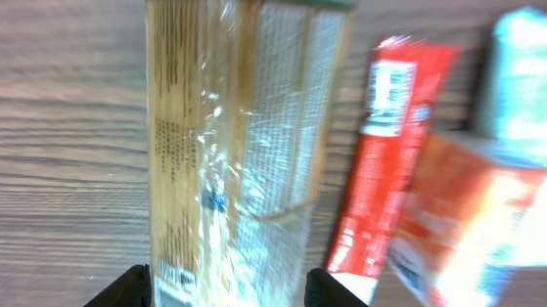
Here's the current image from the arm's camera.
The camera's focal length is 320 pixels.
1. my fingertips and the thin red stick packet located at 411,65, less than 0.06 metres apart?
No.
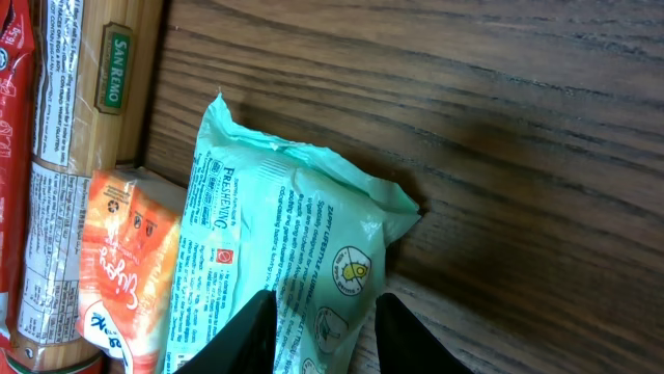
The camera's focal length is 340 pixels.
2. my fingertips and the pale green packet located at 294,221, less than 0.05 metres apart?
Yes.
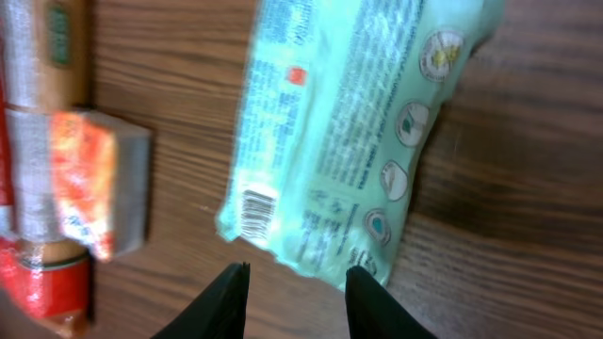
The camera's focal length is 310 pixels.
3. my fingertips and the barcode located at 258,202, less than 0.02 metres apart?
No.
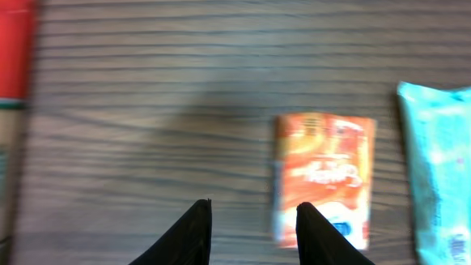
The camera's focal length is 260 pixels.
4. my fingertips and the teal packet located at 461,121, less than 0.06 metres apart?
No.
